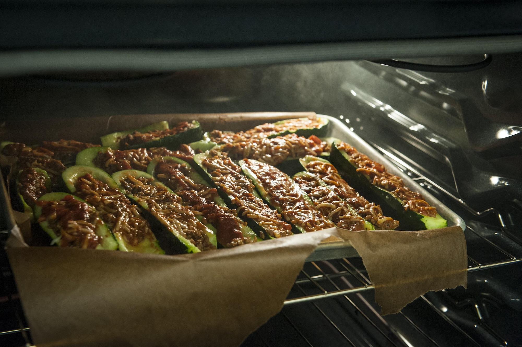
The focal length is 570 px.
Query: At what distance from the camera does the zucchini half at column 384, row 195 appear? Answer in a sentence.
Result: I'd estimate 562 mm.
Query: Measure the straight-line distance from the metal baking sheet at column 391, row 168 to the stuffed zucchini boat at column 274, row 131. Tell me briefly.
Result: Best guess: 138 mm.
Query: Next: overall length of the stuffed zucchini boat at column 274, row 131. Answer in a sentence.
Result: My estimate is 145 mm.
